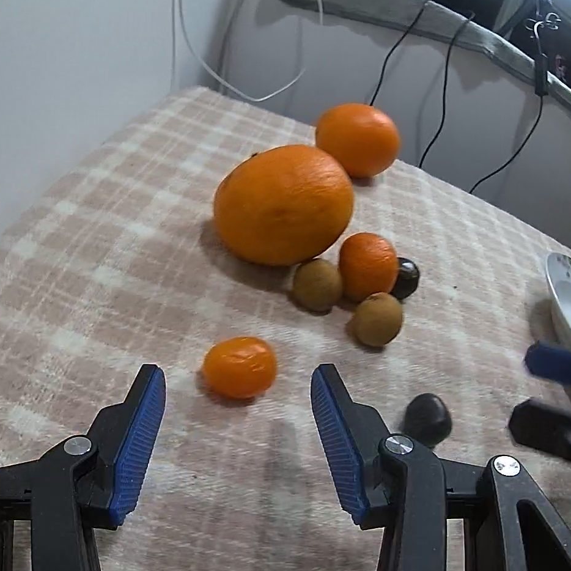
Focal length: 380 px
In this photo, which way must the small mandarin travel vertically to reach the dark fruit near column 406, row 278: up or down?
Up
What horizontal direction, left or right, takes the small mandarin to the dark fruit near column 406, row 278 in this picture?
Right
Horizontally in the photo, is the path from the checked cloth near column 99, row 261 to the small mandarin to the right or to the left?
Right
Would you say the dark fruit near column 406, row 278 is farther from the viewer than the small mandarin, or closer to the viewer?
Farther
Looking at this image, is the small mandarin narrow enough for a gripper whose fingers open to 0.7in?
No
